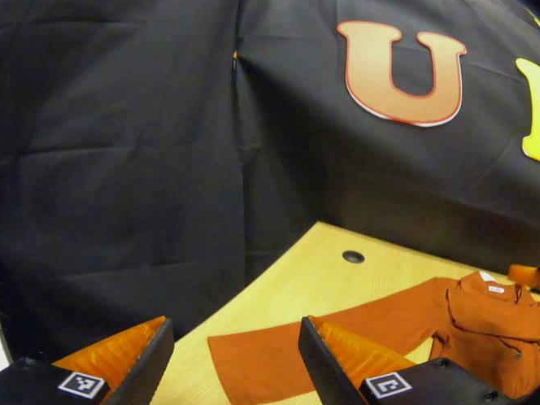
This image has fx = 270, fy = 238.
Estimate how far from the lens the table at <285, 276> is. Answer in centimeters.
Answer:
Around 48.8 cm.
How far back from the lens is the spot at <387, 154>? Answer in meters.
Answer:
Around 0.564 m.
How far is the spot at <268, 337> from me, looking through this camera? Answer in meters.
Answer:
Around 0.323 m.
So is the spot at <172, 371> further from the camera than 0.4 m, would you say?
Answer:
No.
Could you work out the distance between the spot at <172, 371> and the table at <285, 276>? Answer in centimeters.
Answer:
Around 29.8 cm.
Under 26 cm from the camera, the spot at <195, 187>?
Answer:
No.
